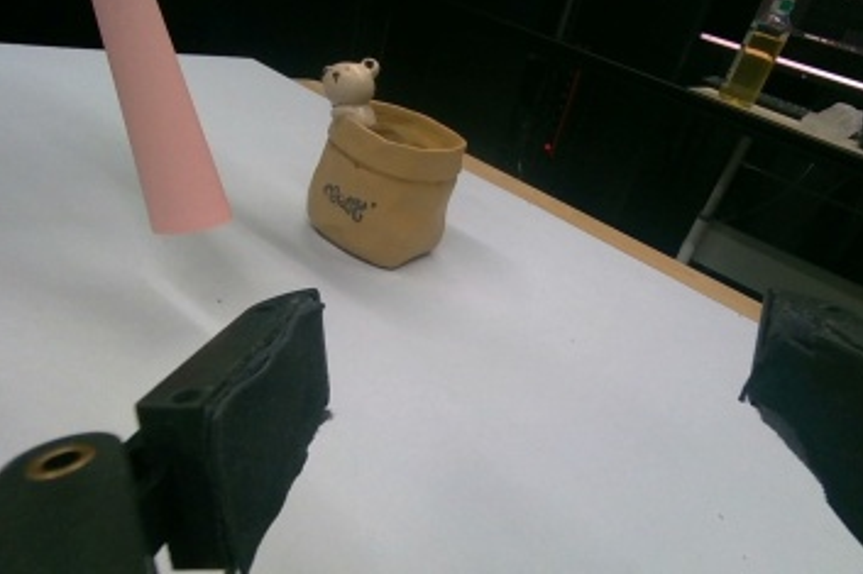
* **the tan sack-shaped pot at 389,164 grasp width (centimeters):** 7.5
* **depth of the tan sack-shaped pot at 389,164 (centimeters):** 28.2
